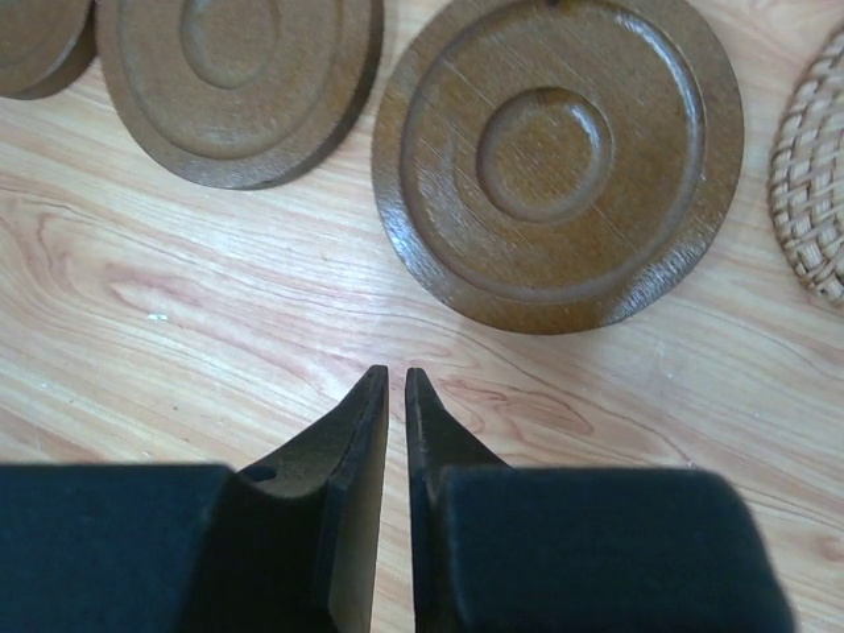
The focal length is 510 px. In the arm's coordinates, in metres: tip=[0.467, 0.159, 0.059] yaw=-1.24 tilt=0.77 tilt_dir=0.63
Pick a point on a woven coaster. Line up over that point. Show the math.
Woven coaster: pixel (807, 164)
Spot straight below the gripper: (430, 353)
Gap right in the picture ≈ 0.110 m
Gap up in the picture ≈ 0.062 m
Picture right, in the arm's axes = (cos(yaw), sin(yaw)) = (cos(-1.24), sin(-1.24)) = (0.325, -0.946)
Picture up, in the arm's axes = (-sin(yaw), cos(yaw)) = (0.946, 0.325)
Move = gap right × picture right + gap up × picture up = 0.110 × (0.325, -0.946) + 0.062 × (0.946, 0.325) = (0.094, -0.084) m
Goal = tip + move = (0.467, 0.159) + (0.094, -0.084) = (0.561, 0.075) m
Length of the move = √(0.094² + (-0.084)²) = 0.126 m
Lined up to begin with (within 0.02 m)? 0.126 ≥ 0.02, so no
